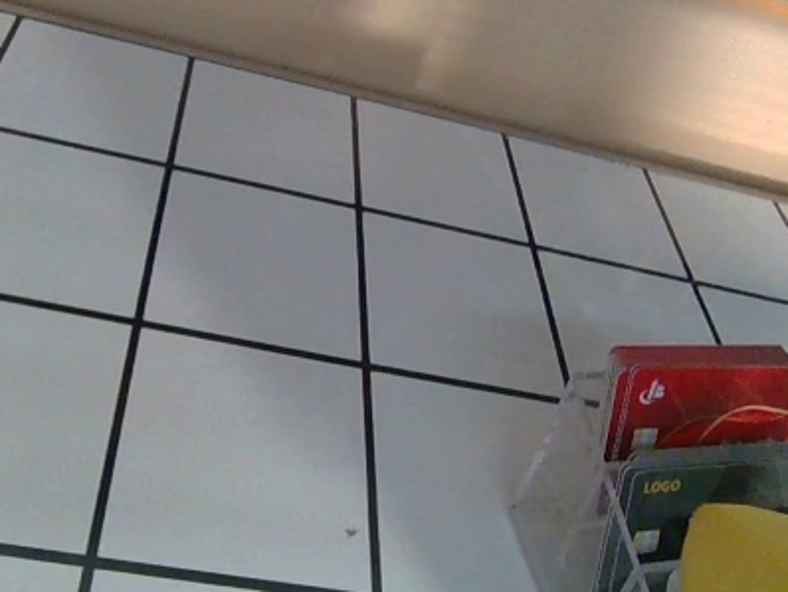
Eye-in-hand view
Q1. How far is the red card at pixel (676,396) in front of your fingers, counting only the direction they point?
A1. 16.0 cm

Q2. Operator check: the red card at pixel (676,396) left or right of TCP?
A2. right

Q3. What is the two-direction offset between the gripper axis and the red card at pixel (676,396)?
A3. 13.8 cm right, then 9.6 cm down

